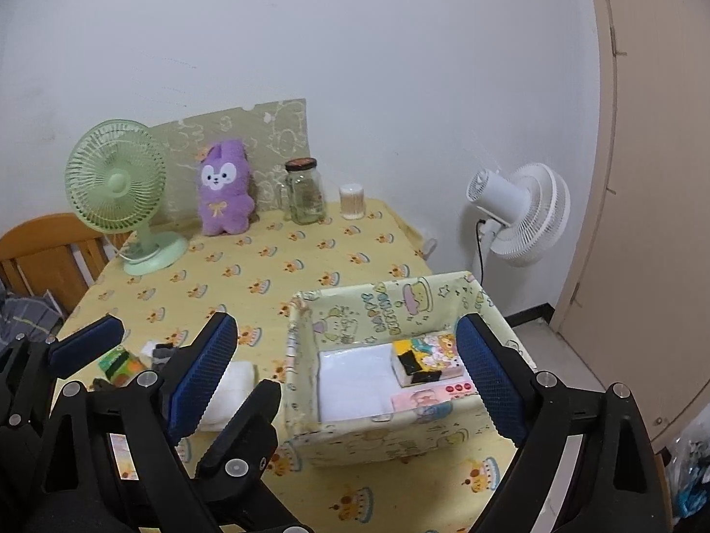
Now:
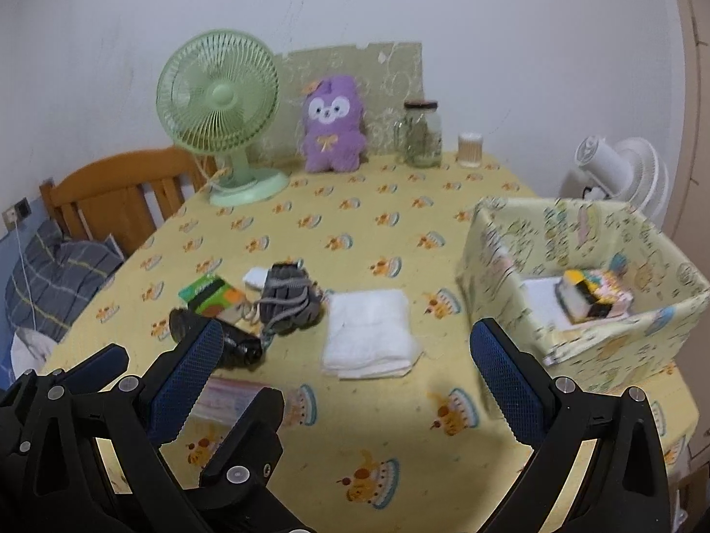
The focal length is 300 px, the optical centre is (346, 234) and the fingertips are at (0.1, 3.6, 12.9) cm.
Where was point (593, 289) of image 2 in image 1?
[420, 358]
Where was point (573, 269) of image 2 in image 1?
[406, 338]
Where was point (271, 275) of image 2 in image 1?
[154, 355]
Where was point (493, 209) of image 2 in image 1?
[307, 301]
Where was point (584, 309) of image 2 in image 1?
[406, 378]
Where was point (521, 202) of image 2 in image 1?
[335, 291]
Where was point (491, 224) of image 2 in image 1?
[293, 322]
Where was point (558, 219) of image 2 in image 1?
[379, 300]
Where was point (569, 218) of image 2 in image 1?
[392, 297]
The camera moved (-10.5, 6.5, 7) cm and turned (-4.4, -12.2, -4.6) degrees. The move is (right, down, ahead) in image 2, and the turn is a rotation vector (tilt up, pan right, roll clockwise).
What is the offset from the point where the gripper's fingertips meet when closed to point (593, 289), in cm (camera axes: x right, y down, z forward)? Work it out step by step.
Same point in image 1: (420, 358)
Lens distortion: too large to triangulate
Estimated depth ≈ 20.7 cm
Right of the camera ≈ 23.3 cm
Down from the camera ≈ 5.2 cm
From the fingertips = (right, down, depth) - fingertips = (23.3, 5.2, 20.7) - (0.1, 3.6, 12.9) = (23.2, 1.6, 7.8) cm
Between the fingers? no
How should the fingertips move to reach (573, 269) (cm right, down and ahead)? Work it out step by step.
Same point in image 1: (406, 338)
Lens distortion: too large to triangulate
Estimated depth ≈ 24.9 cm
Right of the camera ≈ 24.1 cm
Down from the camera ≈ 3.7 cm
From the fingertips = (right, down, depth) - fingertips = (24.1, 3.7, 24.9) - (0.1, 3.6, 12.9) = (24.0, 0.1, 12.0) cm
Between the fingers? no
